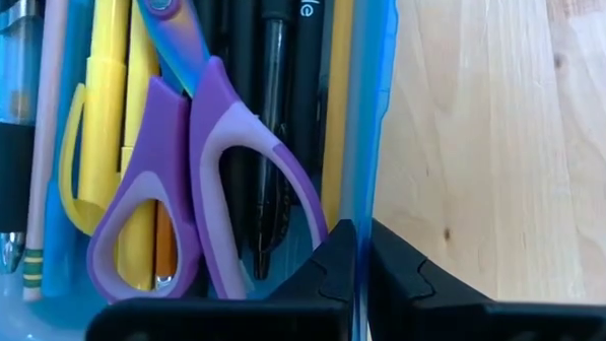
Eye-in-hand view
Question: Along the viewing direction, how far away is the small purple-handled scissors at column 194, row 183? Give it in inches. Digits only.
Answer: 3.9

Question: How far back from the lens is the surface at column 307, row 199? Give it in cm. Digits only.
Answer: 9.8

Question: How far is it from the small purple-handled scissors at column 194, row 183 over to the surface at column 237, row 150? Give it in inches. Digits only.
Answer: 0.7

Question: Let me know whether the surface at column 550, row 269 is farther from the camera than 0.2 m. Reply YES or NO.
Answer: NO.

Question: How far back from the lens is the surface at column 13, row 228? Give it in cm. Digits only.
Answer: 11.3

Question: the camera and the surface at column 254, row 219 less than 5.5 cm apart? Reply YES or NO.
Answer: NO.

